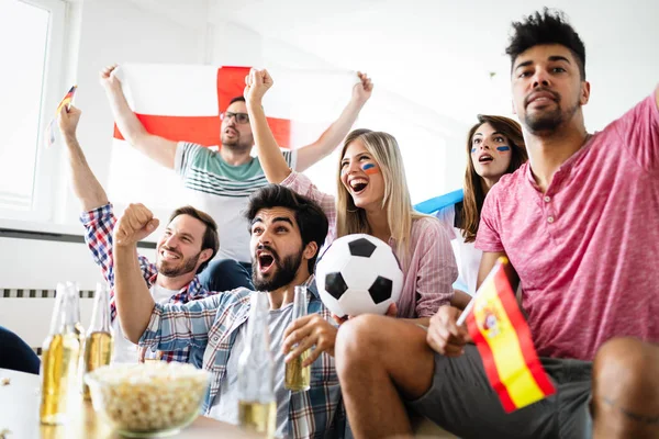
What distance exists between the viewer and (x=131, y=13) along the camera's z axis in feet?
12.5

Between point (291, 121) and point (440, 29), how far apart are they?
2342 millimetres

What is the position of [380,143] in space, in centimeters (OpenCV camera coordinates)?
(18, -27, 196)

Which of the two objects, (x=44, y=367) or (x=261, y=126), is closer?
(x=44, y=367)

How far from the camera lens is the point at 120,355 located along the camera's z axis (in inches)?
76.2

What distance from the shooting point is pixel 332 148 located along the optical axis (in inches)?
120

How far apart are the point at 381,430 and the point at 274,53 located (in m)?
4.30

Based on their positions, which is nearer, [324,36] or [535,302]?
[535,302]

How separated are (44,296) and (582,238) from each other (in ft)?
9.13

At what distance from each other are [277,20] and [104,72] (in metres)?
1.86

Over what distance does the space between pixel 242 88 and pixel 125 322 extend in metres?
1.95

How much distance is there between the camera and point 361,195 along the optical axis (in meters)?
1.91

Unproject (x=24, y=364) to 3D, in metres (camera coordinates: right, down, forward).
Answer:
(-1.06, 0.51, 1.90)

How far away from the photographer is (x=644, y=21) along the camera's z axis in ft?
15.4

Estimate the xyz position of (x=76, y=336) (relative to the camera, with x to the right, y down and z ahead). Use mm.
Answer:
(-511, 236, 1101)

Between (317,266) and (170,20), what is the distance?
3168 millimetres

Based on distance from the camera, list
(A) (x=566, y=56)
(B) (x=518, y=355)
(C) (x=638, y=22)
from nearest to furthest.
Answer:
(B) (x=518, y=355), (A) (x=566, y=56), (C) (x=638, y=22)

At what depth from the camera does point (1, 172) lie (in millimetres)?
3309

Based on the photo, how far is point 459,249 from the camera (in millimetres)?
2367

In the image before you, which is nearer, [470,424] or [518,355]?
[518,355]

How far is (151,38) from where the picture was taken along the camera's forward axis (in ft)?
13.0

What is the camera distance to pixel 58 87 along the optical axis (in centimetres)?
352

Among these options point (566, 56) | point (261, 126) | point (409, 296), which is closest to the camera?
point (566, 56)
